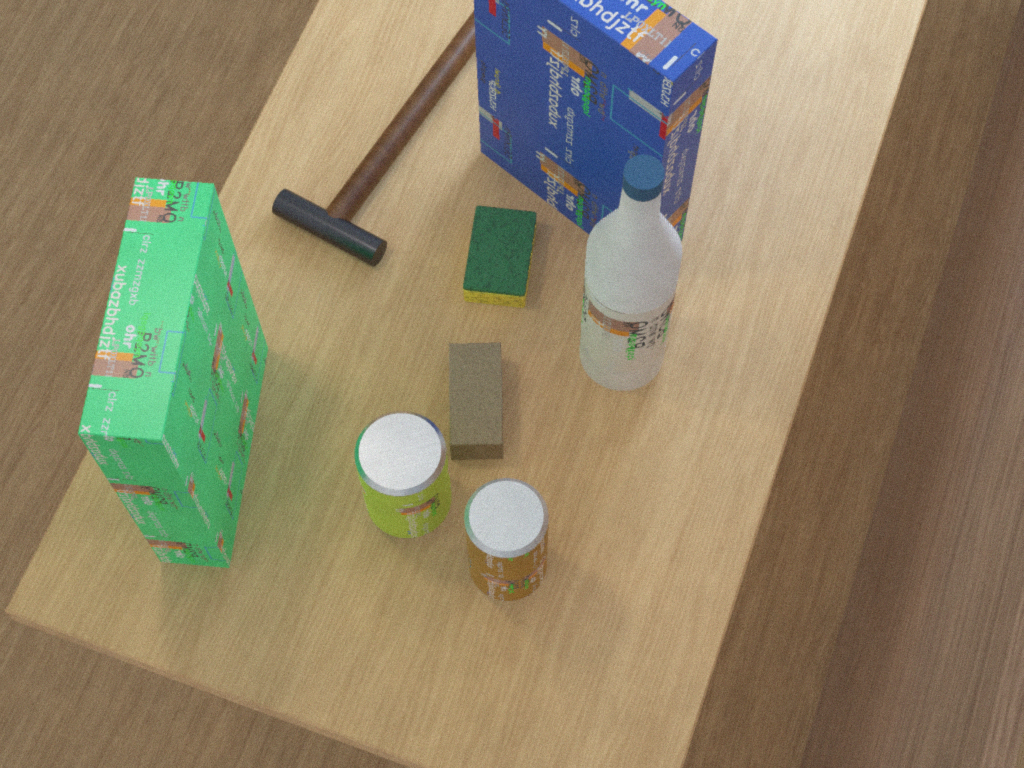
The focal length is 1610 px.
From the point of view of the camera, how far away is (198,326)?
118.6 cm

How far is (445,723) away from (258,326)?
1.238ft

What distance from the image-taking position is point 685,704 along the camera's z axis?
51.63 inches

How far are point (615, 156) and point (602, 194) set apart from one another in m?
0.072

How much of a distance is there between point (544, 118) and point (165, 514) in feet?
1.530

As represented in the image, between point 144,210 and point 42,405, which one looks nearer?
point 144,210

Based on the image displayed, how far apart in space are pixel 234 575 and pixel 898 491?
97.7 centimetres

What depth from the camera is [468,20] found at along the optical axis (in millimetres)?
1572

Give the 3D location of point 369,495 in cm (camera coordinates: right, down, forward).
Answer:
(-11.6, 9.0, 130.5)

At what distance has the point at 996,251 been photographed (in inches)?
71.27

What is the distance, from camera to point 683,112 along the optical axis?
4.141 feet

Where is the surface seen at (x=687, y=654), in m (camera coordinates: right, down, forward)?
(0.145, 0.223, 1.329)

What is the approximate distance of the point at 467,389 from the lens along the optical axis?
54.84 inches

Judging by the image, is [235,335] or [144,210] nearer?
[144,210]

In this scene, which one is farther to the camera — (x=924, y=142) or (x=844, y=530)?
(x=924, y=142)

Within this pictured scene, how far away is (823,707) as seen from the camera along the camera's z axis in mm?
2070

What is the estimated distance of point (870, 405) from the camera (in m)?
2.347
